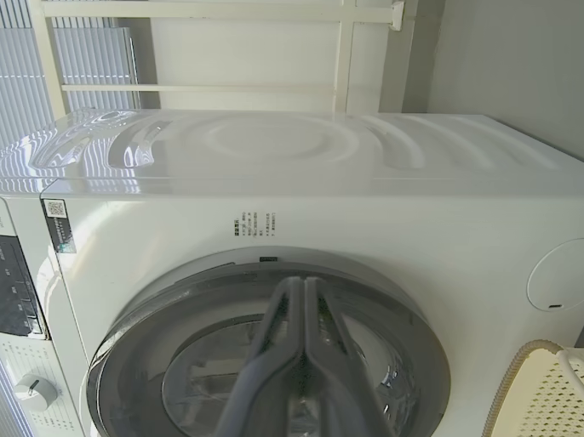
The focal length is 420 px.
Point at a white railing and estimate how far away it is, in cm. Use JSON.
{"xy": [342, 13], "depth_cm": 108.0}
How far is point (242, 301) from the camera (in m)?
0.441
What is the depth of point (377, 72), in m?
1.217
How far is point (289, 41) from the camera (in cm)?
114.5
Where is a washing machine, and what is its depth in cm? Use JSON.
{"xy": [134, 224], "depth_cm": 43.9}
